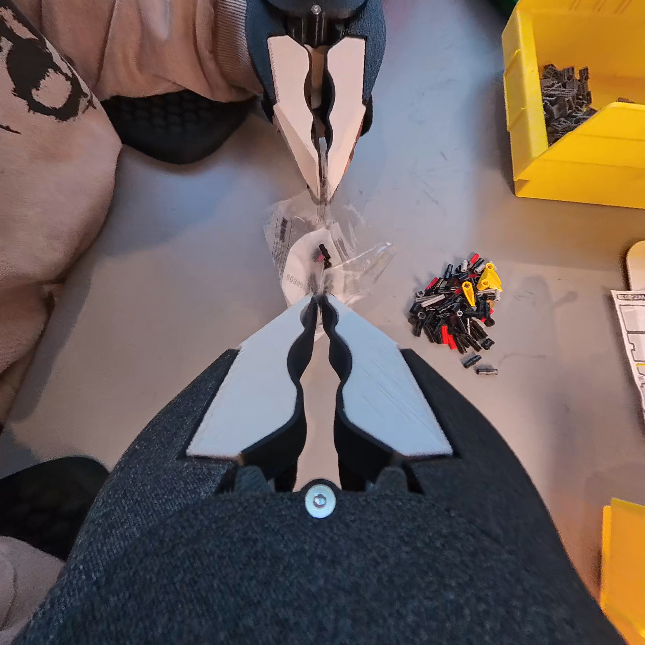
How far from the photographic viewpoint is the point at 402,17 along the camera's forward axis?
356mm

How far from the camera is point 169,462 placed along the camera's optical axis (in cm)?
6.2

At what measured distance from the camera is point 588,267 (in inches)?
10.32

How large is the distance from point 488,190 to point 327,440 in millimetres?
294

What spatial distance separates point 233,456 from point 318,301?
0.289 ft

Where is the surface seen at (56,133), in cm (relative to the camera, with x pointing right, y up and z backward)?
(-22.6, 16.1, -23.5)

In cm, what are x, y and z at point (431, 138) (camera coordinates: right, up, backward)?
(12.0, 20.3, -30.3)

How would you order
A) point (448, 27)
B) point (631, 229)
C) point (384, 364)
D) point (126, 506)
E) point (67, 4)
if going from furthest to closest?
point (448, 27), point (631, 229), point (67, 4), point (384, 364), point (126, 506)

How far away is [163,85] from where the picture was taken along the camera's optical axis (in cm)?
28.1

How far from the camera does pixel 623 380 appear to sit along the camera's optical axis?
0.234 meters

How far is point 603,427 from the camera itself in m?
0.224

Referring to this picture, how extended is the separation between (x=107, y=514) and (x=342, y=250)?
240mm

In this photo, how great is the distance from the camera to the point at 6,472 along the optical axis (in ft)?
0.702

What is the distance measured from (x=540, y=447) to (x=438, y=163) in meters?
0.286

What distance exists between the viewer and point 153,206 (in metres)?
0.279

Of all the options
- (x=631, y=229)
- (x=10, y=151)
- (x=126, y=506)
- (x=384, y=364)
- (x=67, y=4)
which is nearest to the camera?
(x=126, y=506)

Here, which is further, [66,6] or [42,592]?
[66,6]

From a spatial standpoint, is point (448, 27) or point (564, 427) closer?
point (564, 427)

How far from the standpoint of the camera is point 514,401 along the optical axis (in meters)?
0.230

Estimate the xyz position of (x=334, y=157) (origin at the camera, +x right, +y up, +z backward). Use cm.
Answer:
(0.7, 10.9, -18.1)

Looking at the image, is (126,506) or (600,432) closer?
(126,506)

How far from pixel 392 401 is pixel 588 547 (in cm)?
25.9

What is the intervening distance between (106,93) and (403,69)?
330 millimetres
